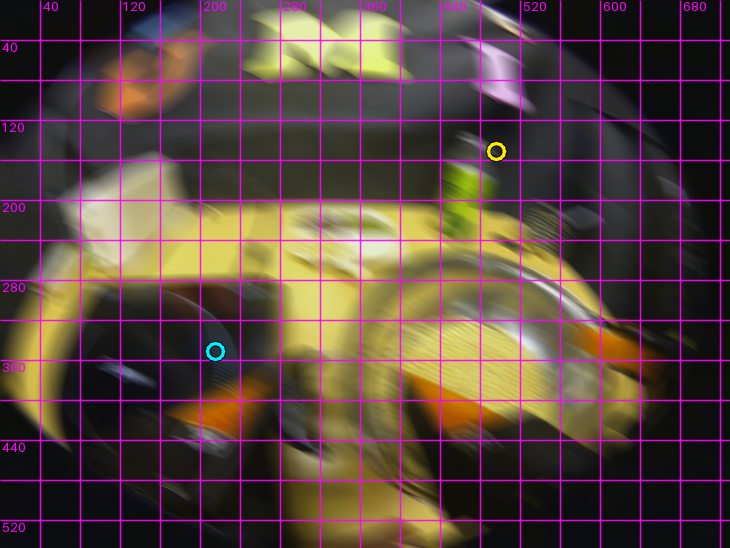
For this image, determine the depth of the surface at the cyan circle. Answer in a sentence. Looking through the camera, the surface at the cyan circle is about 14.8 cm away.
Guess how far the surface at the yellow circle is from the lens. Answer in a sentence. The z-distance from the camera to the surface at the yellow circle is 51.0 cm.
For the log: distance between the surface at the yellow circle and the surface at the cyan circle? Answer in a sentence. The estimated distance from the surface at the cyan circle to the surface at the yellow circle is 74.0 cm.
